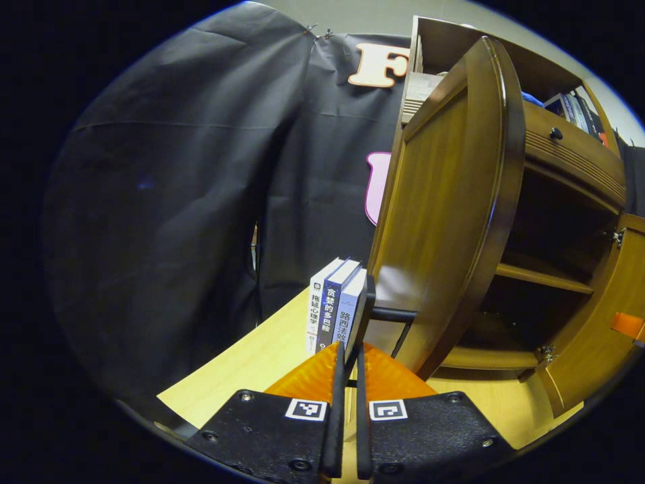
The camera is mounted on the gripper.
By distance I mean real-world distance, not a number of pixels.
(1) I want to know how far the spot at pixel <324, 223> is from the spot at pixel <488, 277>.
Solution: ~651 mm
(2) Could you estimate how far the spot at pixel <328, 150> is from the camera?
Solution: ~665 mm
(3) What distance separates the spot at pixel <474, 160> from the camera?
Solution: ~92 mm
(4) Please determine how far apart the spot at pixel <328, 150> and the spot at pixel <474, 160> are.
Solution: ~648 mm
